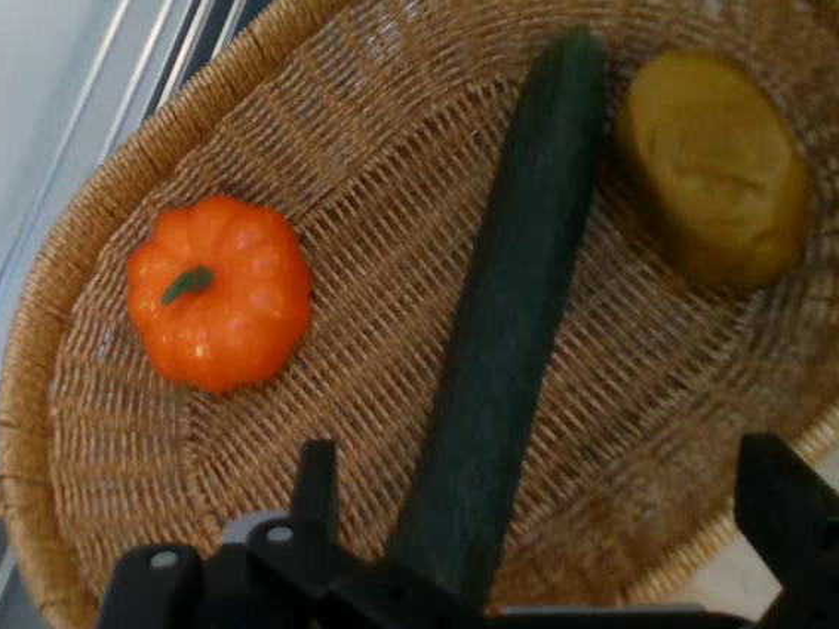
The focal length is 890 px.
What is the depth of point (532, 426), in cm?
32.7
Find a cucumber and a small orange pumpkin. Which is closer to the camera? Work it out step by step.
Cucumber: pixel (458, 508), depth ≈ 30.3 cm
Small orange pumpkin: pixel (221, 278), depth ≈ 36.2 cm
Depths: 30.3 < 36.2
Closer: cucumber
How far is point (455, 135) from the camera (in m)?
0.405
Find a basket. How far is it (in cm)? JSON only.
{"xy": [353, 114], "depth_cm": 41.0}
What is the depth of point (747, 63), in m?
0.349
